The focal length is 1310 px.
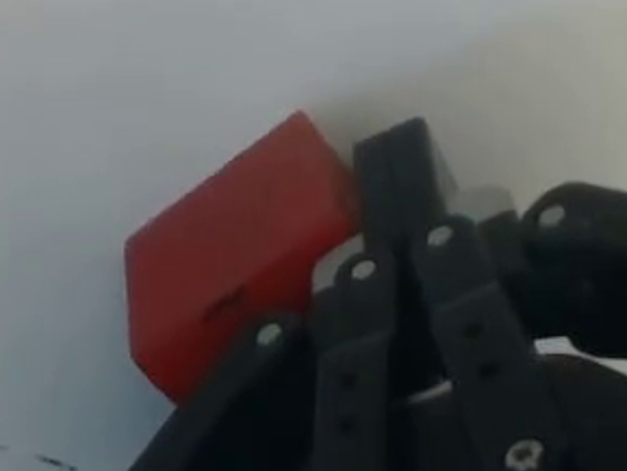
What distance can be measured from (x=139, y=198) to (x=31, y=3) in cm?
4.7

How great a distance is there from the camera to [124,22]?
269 mm

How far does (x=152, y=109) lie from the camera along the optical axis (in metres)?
0.28

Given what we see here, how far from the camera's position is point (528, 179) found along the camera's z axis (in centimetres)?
29.8

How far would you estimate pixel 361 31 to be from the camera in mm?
277

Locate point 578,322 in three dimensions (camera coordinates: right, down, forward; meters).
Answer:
(0.038, 0.013, 0.193)

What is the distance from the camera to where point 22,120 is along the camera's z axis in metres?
0.28

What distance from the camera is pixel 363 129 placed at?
0.940 ft

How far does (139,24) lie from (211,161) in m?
0.03

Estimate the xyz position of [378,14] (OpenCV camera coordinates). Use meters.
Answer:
(0.013, -0.045, 0.276)

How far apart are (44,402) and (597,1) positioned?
151 millimetres

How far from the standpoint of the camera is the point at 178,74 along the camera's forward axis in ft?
0.90

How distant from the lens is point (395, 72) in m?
0.28

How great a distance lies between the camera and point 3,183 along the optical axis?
28.0 centimetres

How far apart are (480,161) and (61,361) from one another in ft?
0.34

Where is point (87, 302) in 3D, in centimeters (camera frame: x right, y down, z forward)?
(-5.1, 1.5, 29.6)
